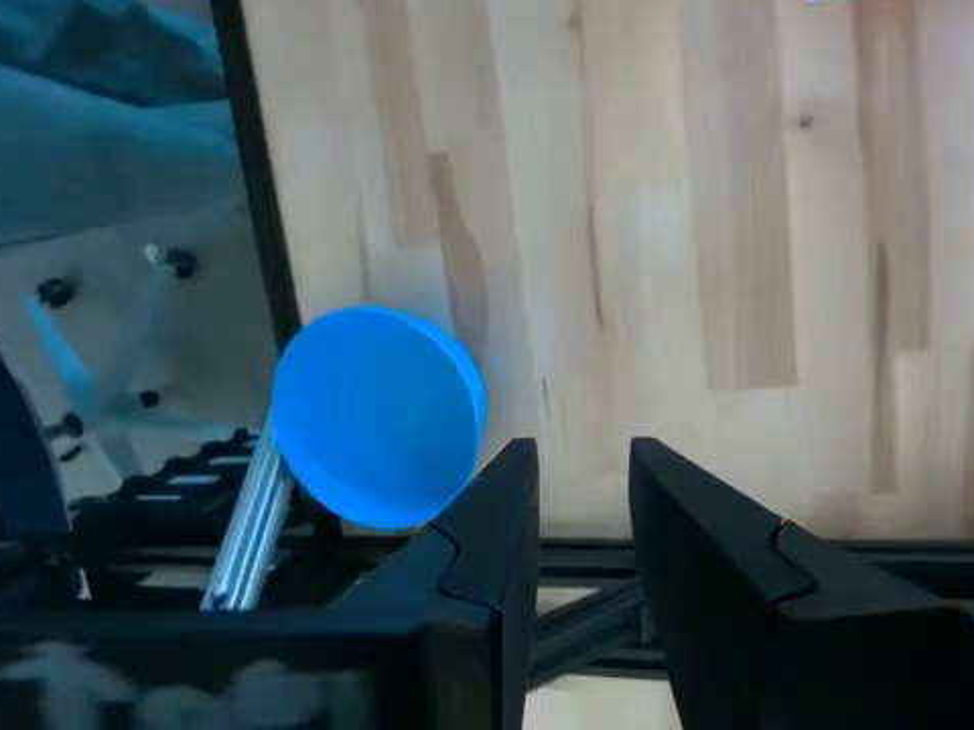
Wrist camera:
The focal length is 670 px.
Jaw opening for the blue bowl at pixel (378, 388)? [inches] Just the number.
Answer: 4.6
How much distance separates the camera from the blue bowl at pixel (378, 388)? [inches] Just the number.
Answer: 14.5
